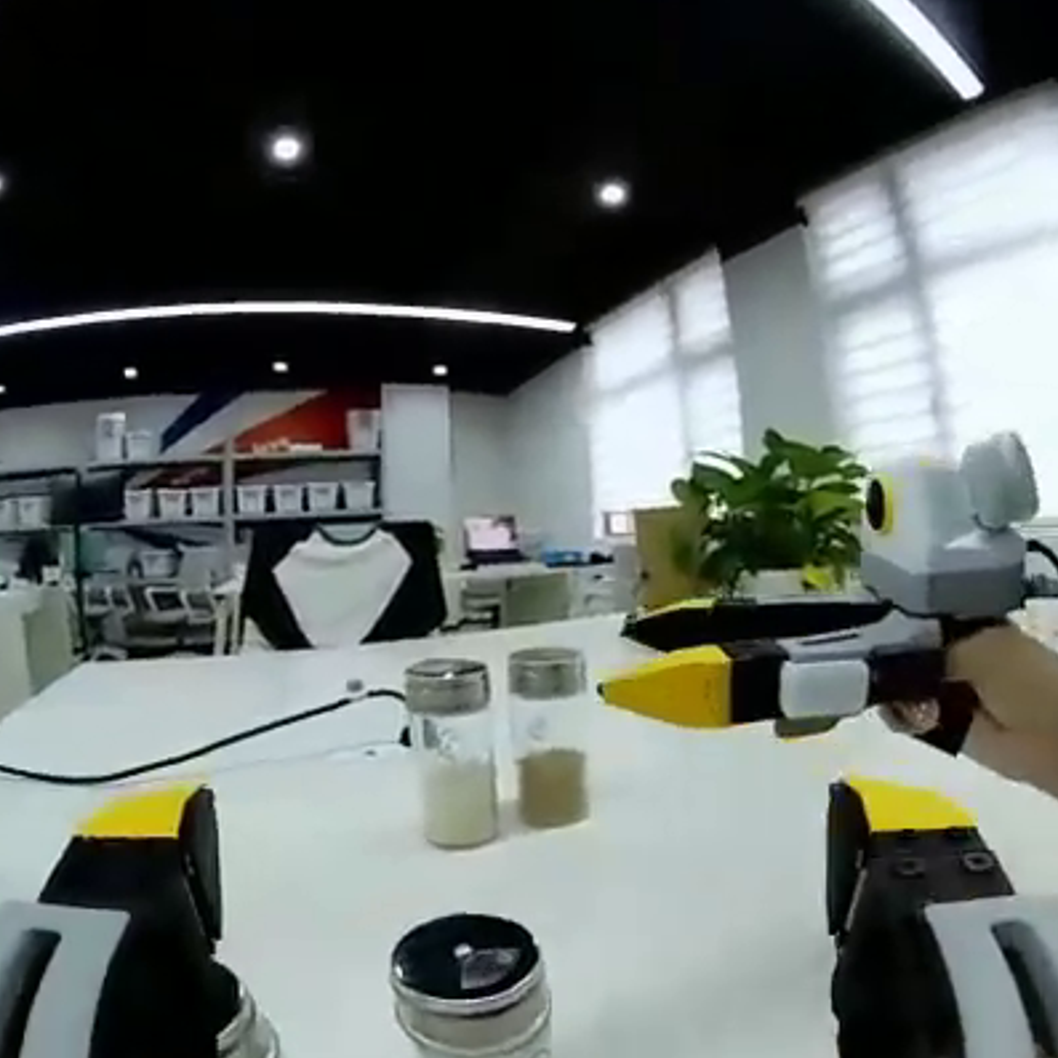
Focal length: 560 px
Q1. how wide the seasoning bottle @ x=547, y=678 is? Tell me briefly.
A1. To grasp the seasoning bottle @ x=547, y=678, the gripper must open about 0.049 m.

Q2. What distance is the seasoning bottle @ x=547, y=678 from the camera at? Tell me briefly.
A2. Seen from the camera, the seasoning bottle @ x=547, y=678 lies at a depth of 0.360 m.

Q3. So how far away from us is the small shaker @ x=470, y=990 in this picture? Tell me briefly.
A3. From the viewpoint of this photo, the small shaker @ x=470, y=990 is 0.110 m away.

